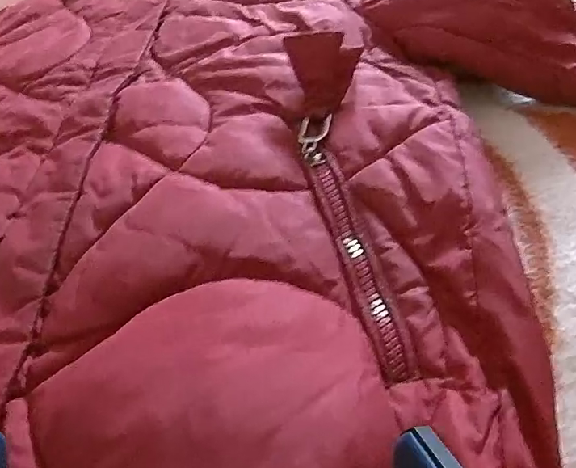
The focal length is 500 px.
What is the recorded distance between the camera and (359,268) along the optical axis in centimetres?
21.6

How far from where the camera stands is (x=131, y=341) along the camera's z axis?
0.604ft

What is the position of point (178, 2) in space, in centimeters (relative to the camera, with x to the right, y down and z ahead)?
(-9.4, -21.8, 42.4)

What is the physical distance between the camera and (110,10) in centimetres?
43.1

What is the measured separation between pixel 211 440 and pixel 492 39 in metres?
0.316

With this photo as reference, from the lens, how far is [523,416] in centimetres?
15.7

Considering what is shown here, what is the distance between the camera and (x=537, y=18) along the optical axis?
0.323 m

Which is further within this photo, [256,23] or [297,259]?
[256,23]

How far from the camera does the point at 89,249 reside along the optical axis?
22.7 centimetres

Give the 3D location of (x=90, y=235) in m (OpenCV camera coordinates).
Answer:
(-0.097, 0.000, 0.232)

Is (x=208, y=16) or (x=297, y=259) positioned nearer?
(x=297, y=259)

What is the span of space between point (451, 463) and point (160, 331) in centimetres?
12.7

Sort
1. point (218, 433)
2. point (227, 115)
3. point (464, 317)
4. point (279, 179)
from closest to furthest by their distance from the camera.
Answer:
1. point (218, 433)
2. point (464, 317)
3. point (279, 179)
4. point (227, 115)

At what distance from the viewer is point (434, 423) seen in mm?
164

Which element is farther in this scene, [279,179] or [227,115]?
[227,115]

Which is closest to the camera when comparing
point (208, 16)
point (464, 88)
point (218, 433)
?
point (218, 433)

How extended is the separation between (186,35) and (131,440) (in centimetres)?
31.9

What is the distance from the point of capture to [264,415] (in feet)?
0.511

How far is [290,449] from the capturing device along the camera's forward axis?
0.485 ft

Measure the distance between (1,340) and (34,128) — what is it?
0.164m

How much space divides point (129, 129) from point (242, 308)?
15.3cm

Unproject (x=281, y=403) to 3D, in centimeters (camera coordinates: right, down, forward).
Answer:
(-0.1, 5.6, 15.9)

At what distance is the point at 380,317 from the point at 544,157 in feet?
0.605
